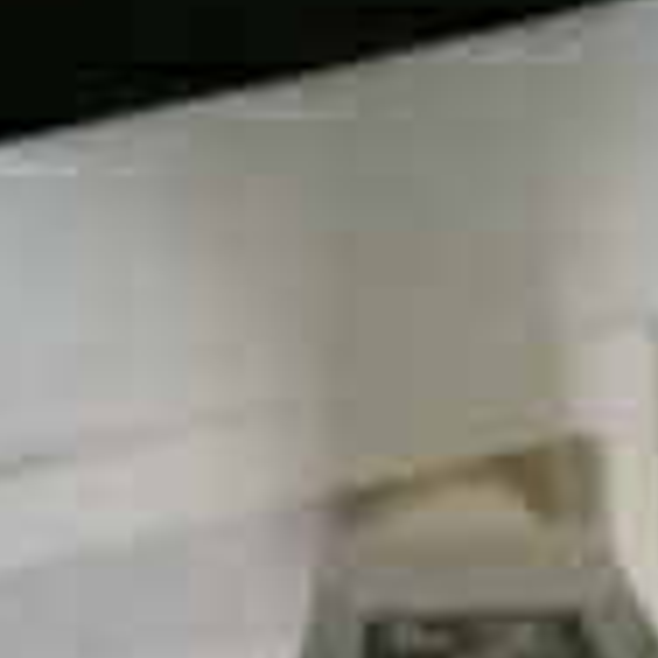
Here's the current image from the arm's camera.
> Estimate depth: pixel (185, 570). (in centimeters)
15.4 centimeters or so.
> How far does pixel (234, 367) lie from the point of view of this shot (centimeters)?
Somewhere near 12.7 centimeters.
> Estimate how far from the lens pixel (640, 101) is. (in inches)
Approximately 4.8 inches.
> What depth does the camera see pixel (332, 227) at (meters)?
0.125 meters or so.
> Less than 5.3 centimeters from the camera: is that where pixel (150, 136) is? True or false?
false
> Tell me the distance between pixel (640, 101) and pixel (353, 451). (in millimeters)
roughly 39 millimeters
